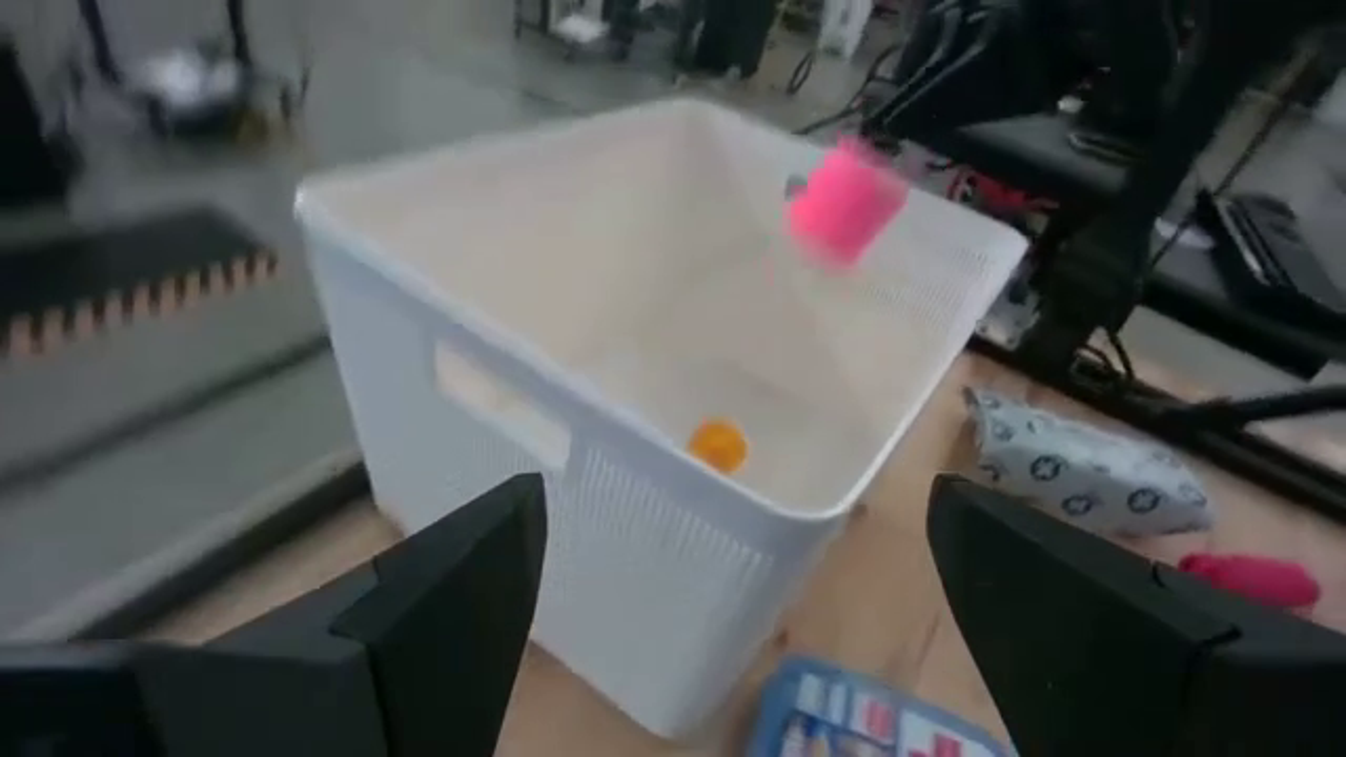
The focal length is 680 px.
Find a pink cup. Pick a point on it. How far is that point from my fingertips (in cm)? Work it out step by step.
Where the fingertips would meet: at (742, 506), depth ≈ 11.0 cm
Pink cup: at (846, 202), depth ≈ 36.7 cm
Ahead = object depth - fingertip depth = 36.7 - 11.0 = 25.7 cm
Right of the fingertips ≈ 8.0 cm
Down from the fingertips ≈ -11.9 cm
Straight-line distance = sqrt(ahead^2 + right^2 + down^2) = sqrt(25.7^2 + 8.0^2 + (-11.9)^2) = 29.4 cm
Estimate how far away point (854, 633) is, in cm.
45.2
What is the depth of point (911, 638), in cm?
45.6
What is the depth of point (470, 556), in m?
0.076
